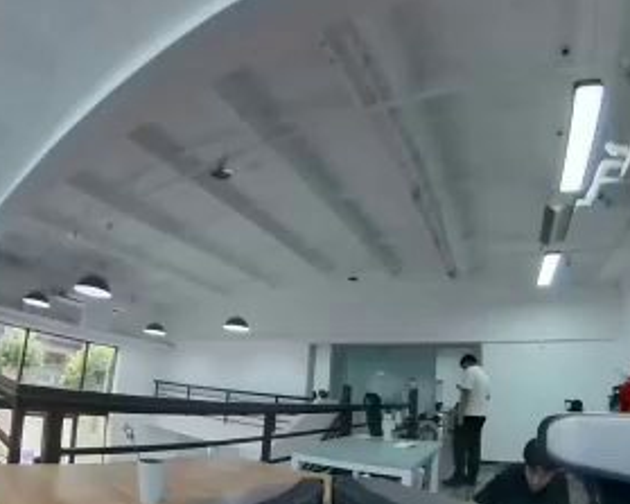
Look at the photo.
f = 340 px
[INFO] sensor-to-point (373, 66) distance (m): 2.46
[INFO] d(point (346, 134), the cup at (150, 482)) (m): 3.44
